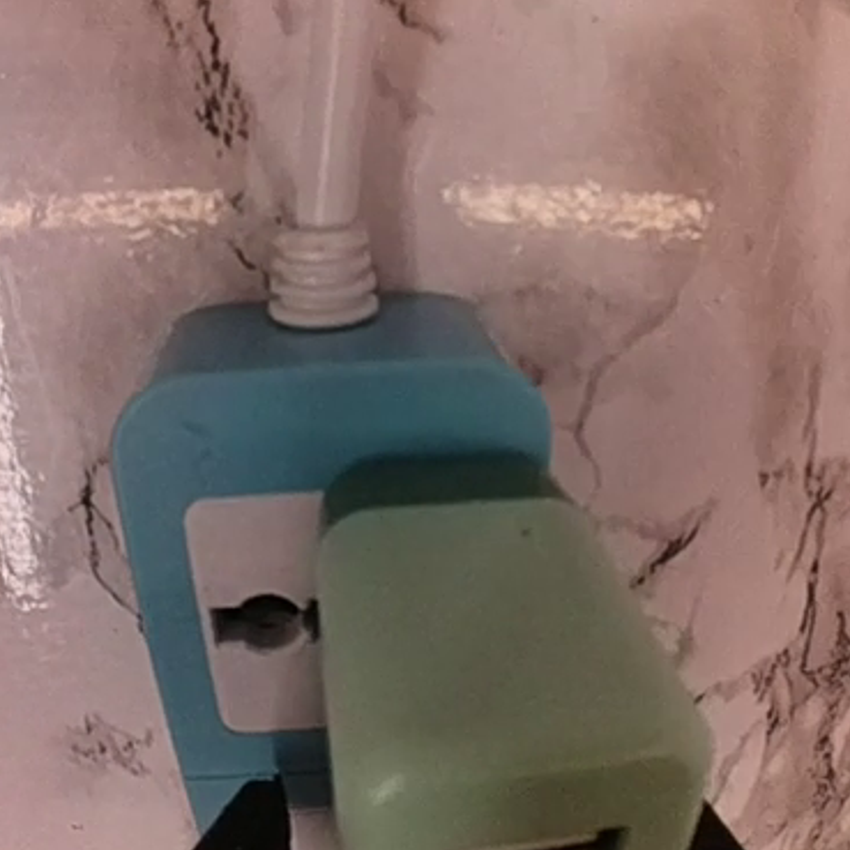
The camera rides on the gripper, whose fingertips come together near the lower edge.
Question: What is the up/down distance the TCP must travel in the tool frame to align with the green USB charger at (524, 742)?
Answer: Up 49 mm.

Question: The green USB charger at (524, 742), left or right of the fingertips, and how much?
Answer: Right 4 mm.

